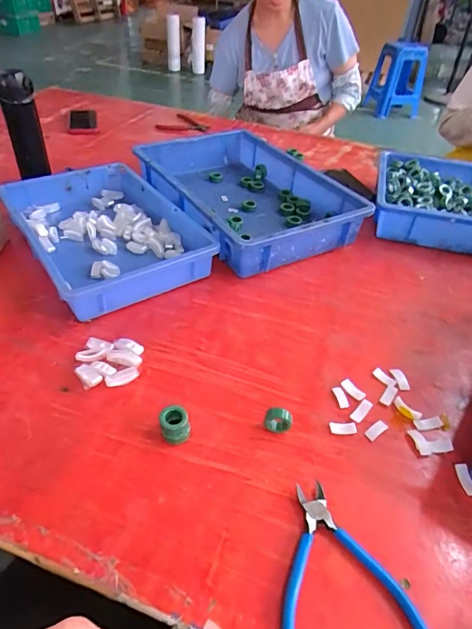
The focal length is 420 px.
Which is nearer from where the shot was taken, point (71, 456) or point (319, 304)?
point (71, 456)

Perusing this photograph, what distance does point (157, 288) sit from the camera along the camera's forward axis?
62.5 cm

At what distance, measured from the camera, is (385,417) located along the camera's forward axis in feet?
1.64

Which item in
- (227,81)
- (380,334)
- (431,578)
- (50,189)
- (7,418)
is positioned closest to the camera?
(431,578)

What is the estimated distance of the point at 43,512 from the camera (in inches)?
15.67

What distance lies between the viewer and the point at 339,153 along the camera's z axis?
116.4 cm

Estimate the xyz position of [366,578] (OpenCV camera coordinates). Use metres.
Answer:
(0.115, 0.232, 0.372)

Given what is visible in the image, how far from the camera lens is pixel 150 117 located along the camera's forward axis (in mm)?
1268

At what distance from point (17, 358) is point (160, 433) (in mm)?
217

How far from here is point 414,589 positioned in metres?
0.37

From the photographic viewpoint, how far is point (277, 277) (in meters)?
0.70

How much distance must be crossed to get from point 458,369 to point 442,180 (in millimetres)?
524

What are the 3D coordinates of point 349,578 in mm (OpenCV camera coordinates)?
(99, 231, 370)

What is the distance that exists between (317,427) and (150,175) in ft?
1.97

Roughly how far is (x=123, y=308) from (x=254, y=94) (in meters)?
1.09

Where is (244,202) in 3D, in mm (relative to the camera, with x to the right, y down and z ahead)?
(17, -229, 868)

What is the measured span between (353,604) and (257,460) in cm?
15.1

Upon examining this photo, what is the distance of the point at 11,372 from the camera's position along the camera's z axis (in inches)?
20.40

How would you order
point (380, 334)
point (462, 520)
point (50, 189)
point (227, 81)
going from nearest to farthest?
point (462, 520)
point (380, 334)
point (50, 189)
point (227, 81)

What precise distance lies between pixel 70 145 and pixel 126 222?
0.45 m

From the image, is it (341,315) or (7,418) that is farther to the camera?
(341,315)

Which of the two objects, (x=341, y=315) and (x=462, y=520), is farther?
(x=341, y=315)

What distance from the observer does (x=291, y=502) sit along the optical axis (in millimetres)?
421
